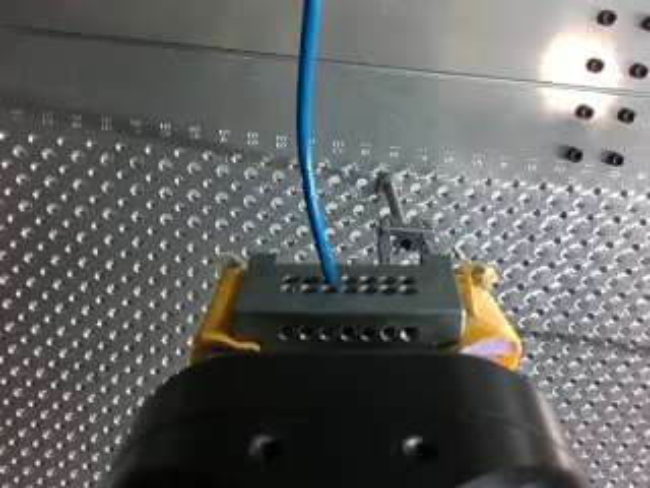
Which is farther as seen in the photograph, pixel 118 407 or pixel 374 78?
pixel 118 407

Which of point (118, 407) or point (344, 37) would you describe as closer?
point (344, 37)

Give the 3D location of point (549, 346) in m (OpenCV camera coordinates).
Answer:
(0.190, 0.087, 0.508)

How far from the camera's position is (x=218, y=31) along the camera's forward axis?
1.426 ft

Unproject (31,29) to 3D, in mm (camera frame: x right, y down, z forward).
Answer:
(-204, -149, 441)

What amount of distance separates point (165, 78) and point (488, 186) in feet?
0.820

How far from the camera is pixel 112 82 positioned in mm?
450

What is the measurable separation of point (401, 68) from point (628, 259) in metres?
0.235

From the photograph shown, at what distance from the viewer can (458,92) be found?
1.445 feet

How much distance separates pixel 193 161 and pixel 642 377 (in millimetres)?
413

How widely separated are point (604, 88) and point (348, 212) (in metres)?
0.205

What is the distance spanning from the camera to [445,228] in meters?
0.476

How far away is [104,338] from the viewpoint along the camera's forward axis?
1.712ft

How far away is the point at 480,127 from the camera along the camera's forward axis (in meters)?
0.448

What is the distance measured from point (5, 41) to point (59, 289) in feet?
0.625

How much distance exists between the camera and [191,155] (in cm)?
46.5

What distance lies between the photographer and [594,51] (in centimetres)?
42.6

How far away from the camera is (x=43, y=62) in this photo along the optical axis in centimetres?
44.8

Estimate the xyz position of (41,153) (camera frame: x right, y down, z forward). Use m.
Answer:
(-0.211, -0.067, 0.470)

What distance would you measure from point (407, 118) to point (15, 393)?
1.344ft
